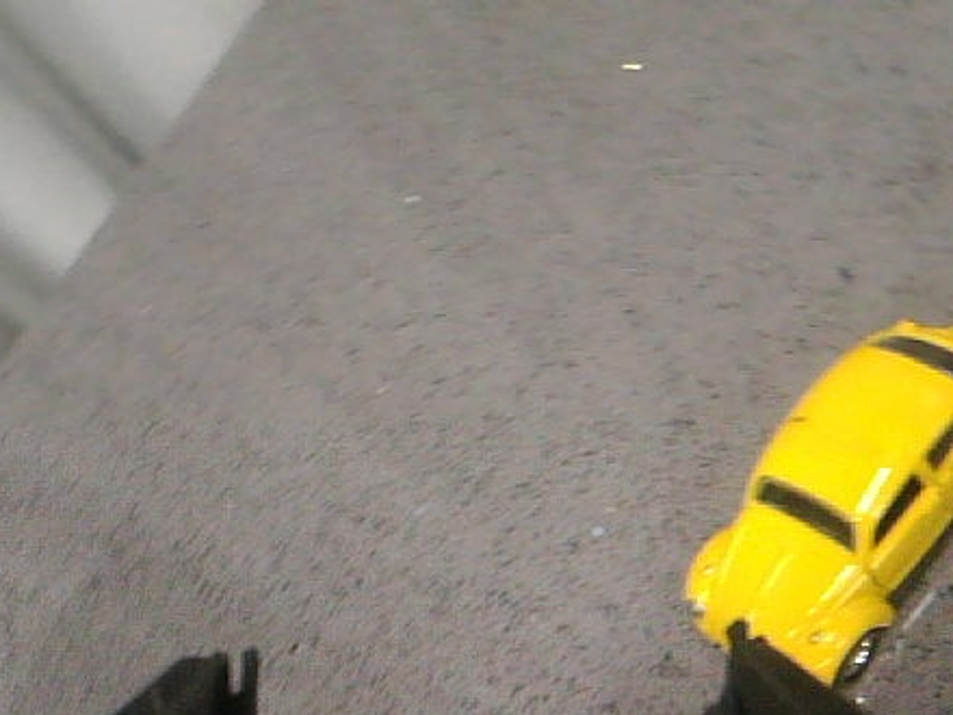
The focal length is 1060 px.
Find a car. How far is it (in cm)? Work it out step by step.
Location: (884, 449)
Edges: (775, 434), (933, 545)
Size in pixels = sqrt((933 - 775)**2 + (545 - 434)**2) = 193 px
Actual size ~ 4.6 cm
Depth = focal length * actual size / size in pixels = 1060 * 4.6 / 193 = 25.3 cm
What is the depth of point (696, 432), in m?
0.326
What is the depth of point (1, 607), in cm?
46.3
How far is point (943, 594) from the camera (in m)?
0.269
